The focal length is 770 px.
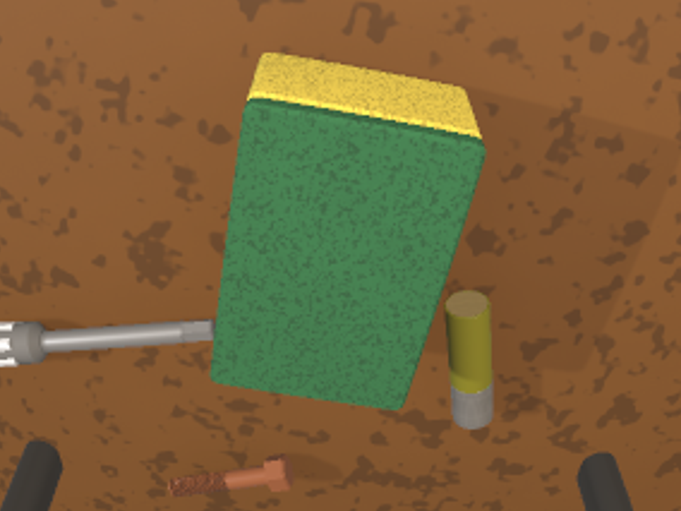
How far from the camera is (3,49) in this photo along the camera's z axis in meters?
0.199

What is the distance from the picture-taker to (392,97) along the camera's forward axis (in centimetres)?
18.7

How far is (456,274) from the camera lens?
0.240 m

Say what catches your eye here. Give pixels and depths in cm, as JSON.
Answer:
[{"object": "screwdriver", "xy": [17, 344], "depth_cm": 24.2}, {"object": "bolt", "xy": [238, 478], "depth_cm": 28.4}, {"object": "battery", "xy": [471, 358], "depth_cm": 24.0}, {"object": "sponge", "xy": [341, 229], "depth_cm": 18.6}]

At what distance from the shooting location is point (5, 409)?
28.0 centimetres
